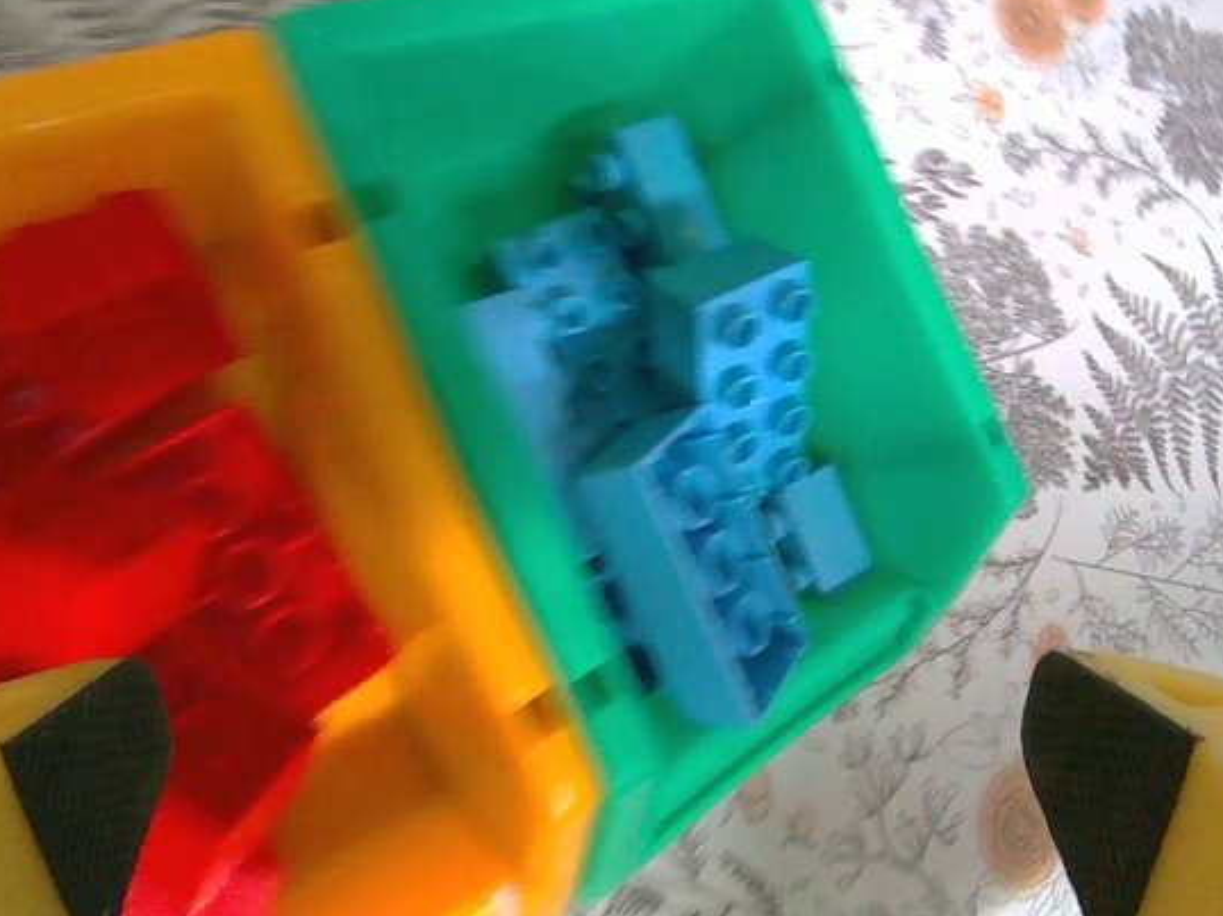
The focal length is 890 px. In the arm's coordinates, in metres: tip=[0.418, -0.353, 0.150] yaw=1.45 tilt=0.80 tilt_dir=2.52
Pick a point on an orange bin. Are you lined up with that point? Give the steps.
Orange bin: at (448, 798)
Spot straight below the gripper: (413, 652)
Gap right in the image ≈ 0.020 m
Gap up in the image ≈ -0.034 m
Image right, in the arm's axes = (cos(yaw), sin(yaw)) = (cos(1.45), sin(1.45)) = (0.121, 0.993)
Image up, in the arm's axes = (-sin(yaw), cos(yaw)) = (-0.993, 0.121)
Move = gap right × image right + gap up × image up = 0.020 × (0.121, 0.993) + (-0.034) × (-0.993, 0.121) = (0.036, 0.016) m
Goal = tip + move = (0.418, -0.353) + (0.036, 0.016) = (0.454, -0.337) m
Length of the move = √(0.036² + 0.016²) = 0.039 m
Lined up (within 0.02 m)? 0.039 ≥ 0.02, so no
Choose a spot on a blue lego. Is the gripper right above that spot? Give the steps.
Blue lego: at (812, 526)
Spot straight below the gripper: (413, 652)
Gap right in the image ≈ 0.109 m
Gap up in the image ≈ 0.025 m
Image right, in the arm's axes = (cos(yaw), sin(yaw)) = (cos(1.45), sin(1.45)) = (0.121, 0.993)
Image up, in the arm's axes = (-sin(yaw), cos(yaw)) = (-0.993, 0.121)
Move = gap right × image right + gap up × image up = 0.109 × (0.121, 0.993) + 0.025 × (-0.993, 0.121) = (-0.012, 0.111) m
Goal = tip + move = (0.418, -0.353) + (-0.012, 0.111) = (0.406, -0.242) m
Length of the move = √((-0.012)² + 0.111²) = 0.112 m
Lined up (within 0.02 m)? 0.112 ≥ 0.02, so no
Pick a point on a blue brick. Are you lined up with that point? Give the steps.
Blue brick: at (733, 310)
Spot straight below the gripper: (413, 652)
Gap right in the image ≈ 0.065 m
Gap up in the image ≈ 0.068 m
Image right, in the arm's axes = (cos(yaw), sin(yaw)) = (cos(1.45), sin(1.45)) = (0.121, 0.993)
Image up, in the arm's axes = (-sin(yaw), cos(yaw)) = (-0.993, 0.121)
Move = gap right × image right + gap up × image up = 0.065 × (0.121, 0.993) + 0.068 × (-0.993, 0.121) = (-0.060, 0.073) m
Goal = tip + move = (0.418, -0.353) + (-0.060, 0.073) = (0.358, -0.280) m
Length of the move = √((-0.060)² + 0.073²) = 0.094 m
Lined up (within 0.02 m)? 0.094 ≥ 0.02, so no
